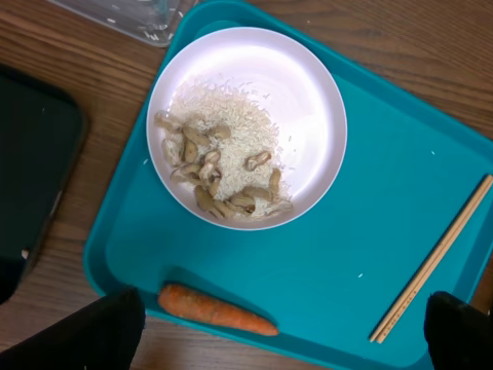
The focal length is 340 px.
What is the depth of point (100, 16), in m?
0.29
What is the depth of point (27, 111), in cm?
28.4
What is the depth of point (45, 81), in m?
0.29
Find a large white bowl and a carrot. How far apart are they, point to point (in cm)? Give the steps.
Large white bowl: at (241, 54), depth: about 31.1 cm
Carrot: at (187, 303), depth: about 30.6 cm
Offset in the image plane: about 23.6 cm
Depth offset = 31.1 - 30.6 = 0.5 cm
Distance = sqrt(offset in the image plane^2 + depth offset^2) = sqrt(23.6^2 + 0.5^2) = 23.6 cm
